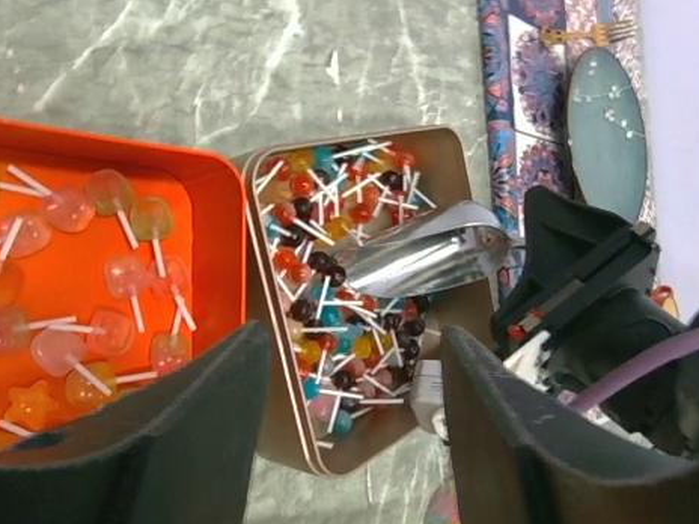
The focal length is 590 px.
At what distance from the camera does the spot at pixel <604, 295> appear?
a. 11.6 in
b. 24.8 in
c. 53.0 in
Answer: a
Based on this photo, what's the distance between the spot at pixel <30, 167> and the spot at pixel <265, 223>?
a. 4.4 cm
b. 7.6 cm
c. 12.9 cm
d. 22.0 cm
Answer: c
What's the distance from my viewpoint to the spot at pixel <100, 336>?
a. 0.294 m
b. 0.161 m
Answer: a
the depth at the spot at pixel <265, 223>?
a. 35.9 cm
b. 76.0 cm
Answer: a
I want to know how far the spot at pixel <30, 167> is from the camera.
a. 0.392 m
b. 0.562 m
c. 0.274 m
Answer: c
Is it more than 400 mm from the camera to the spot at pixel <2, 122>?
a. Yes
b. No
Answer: b
